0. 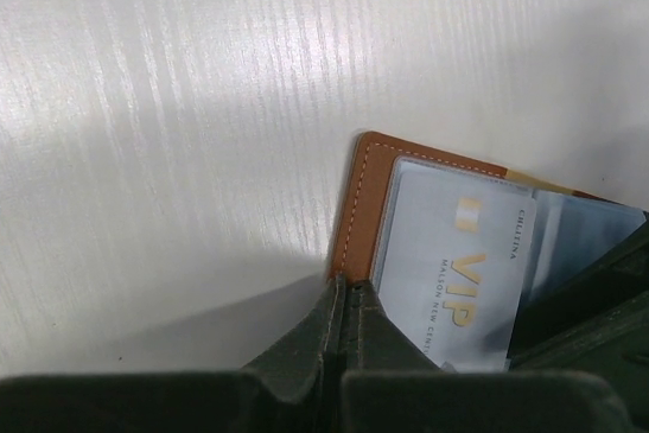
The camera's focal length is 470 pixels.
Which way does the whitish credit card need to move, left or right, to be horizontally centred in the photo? Left
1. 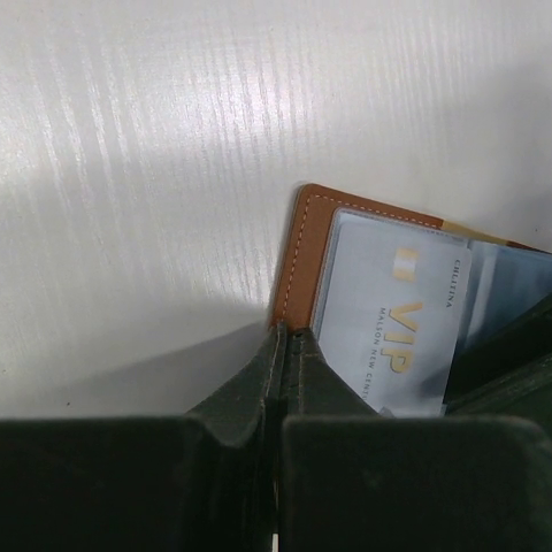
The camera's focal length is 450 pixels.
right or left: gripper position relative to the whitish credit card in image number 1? Left
